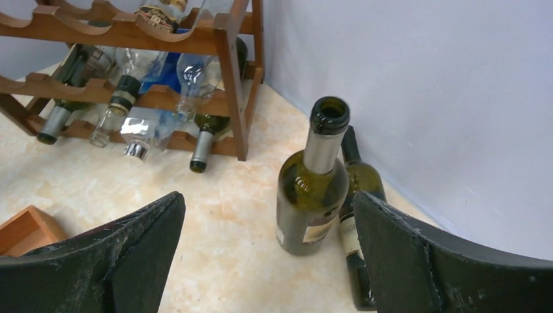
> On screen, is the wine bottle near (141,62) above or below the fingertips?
above
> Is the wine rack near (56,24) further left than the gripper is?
yes
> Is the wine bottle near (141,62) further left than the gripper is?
yes
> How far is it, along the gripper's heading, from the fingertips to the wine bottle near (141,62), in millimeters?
about 294 mm
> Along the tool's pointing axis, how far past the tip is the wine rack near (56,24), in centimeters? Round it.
about 25 cm
